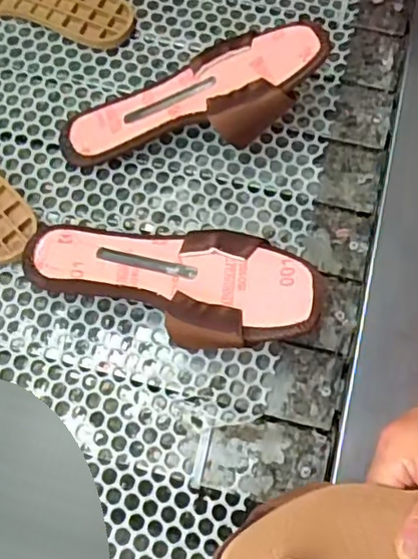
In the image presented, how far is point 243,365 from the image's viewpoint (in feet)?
1.649

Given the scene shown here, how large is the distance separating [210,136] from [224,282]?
0.550 feet

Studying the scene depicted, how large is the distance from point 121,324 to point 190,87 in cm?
22.2

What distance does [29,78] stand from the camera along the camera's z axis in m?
0.600

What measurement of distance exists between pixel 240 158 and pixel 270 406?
22.9 centimetres

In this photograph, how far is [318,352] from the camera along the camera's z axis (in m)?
0.513

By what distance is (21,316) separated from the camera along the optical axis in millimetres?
524

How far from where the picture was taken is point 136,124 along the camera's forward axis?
0.560 m

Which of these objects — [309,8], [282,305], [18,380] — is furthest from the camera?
[309,8]

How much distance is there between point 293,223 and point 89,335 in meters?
0.204

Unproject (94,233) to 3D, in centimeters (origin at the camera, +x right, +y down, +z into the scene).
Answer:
(-9.7, -3.9, 52.2)

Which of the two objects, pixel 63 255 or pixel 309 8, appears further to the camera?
pixel 309 8

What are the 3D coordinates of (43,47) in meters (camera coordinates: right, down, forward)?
(-0.163, -0.228, 0.610)

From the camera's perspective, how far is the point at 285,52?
0.534 meters

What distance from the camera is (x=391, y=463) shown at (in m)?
0.378

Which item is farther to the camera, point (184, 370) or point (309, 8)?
point (309, 8)

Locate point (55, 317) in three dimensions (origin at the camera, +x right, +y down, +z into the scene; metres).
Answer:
(-0.131, 0.033, 0.525)

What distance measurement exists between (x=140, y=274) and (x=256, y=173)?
6.01 inches

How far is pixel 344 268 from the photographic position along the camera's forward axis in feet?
1.759

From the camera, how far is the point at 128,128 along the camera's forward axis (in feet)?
1.838

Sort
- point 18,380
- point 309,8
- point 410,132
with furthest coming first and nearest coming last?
point 309,8, point 410,132, point 18,380

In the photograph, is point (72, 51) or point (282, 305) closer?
point (282, 305)

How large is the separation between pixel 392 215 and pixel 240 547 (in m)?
0.316
